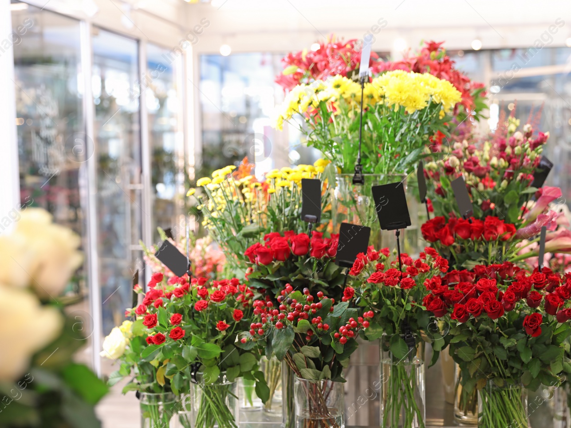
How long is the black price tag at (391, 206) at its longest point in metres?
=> 0.11 m.
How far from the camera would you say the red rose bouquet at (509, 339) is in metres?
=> 2.19 m.
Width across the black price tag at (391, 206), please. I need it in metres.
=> 0.08 m.
